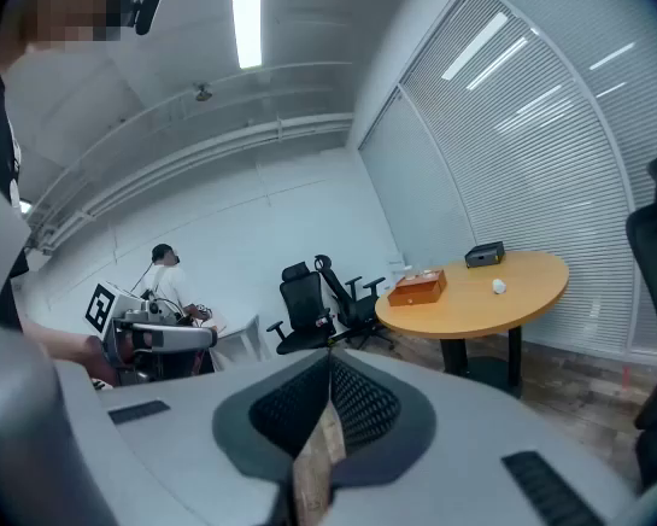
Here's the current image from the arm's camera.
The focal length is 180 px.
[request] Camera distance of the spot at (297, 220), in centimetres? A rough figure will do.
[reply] 230 centimetres
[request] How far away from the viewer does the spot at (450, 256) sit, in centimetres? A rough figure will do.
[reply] 150 centimetres
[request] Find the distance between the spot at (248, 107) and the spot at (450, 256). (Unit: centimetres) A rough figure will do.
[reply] 302 centimetres
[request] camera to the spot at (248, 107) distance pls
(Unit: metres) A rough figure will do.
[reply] 1.88 metres
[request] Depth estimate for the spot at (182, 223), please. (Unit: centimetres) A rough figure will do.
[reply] 203 centimetres
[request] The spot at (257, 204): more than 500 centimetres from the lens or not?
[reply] no
